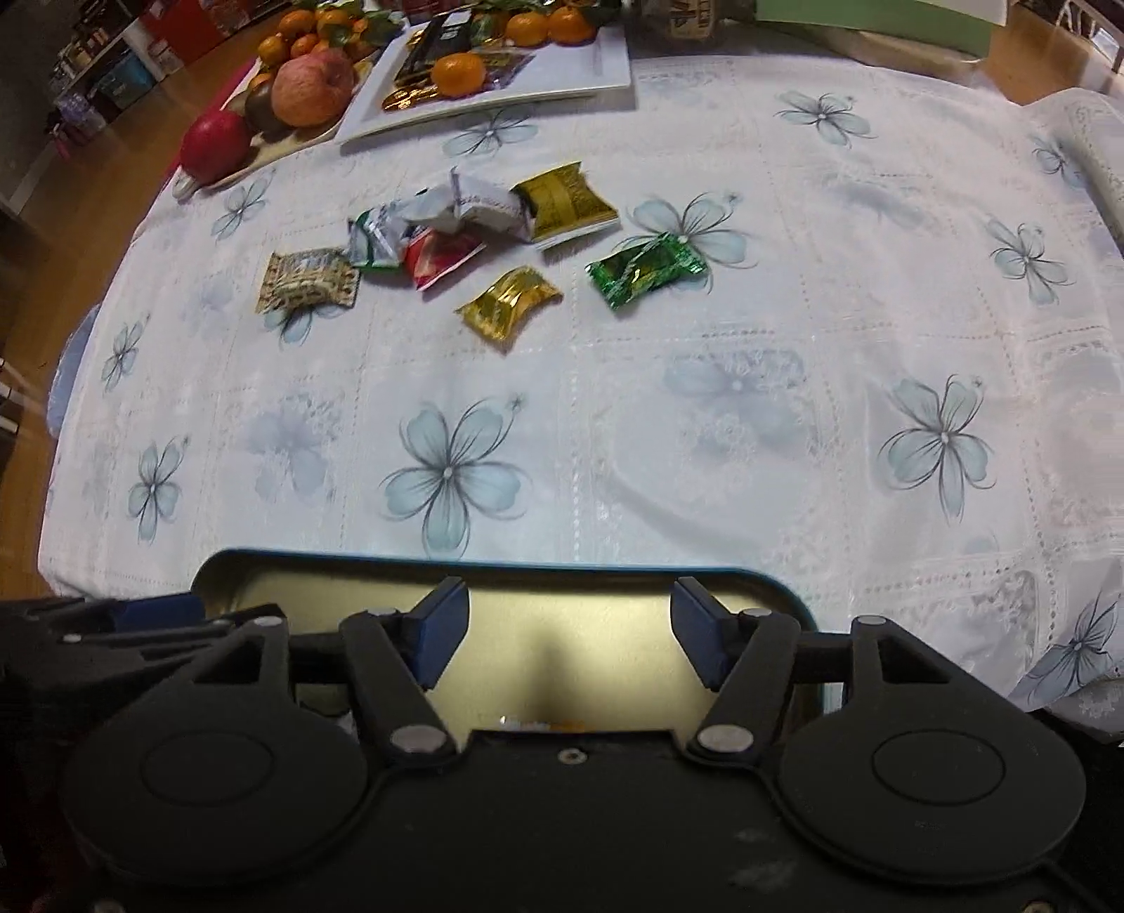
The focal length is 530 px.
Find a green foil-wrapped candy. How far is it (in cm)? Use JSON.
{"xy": [622, 277], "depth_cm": 26.2}
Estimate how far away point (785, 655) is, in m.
0.077
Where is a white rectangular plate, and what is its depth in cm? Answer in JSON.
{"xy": [560, 71], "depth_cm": 35.1}
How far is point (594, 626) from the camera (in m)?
0.222
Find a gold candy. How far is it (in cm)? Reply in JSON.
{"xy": [520, 290], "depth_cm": 26.6}
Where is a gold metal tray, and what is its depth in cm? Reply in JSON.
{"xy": [579, 648], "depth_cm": 22.0}
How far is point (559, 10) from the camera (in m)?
0.341
